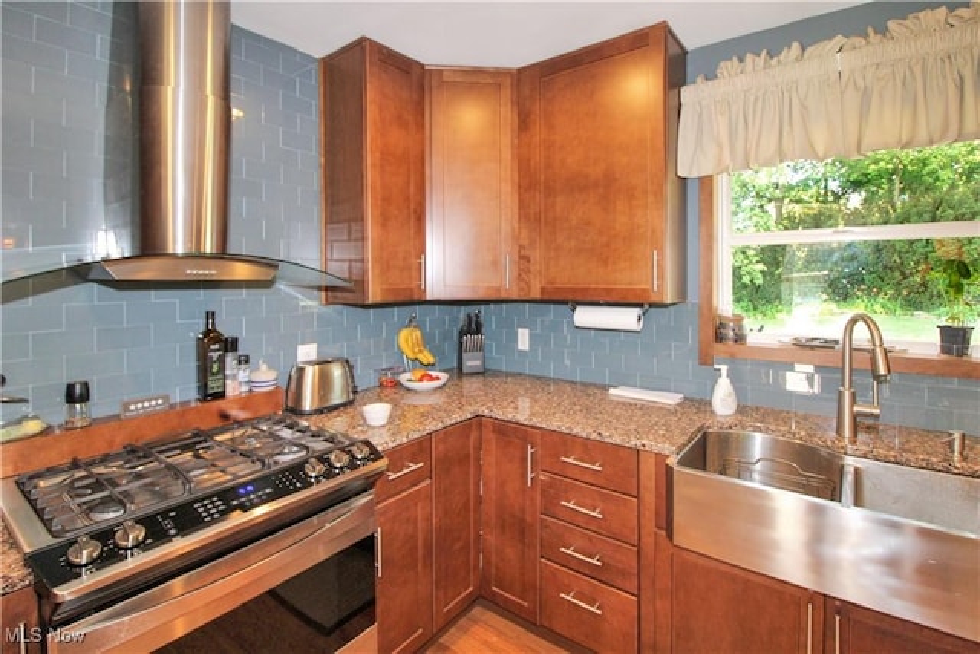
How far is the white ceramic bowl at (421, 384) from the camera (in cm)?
235.4
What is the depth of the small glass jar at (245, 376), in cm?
189.0
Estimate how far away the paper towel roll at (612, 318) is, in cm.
222.9
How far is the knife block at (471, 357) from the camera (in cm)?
274.6
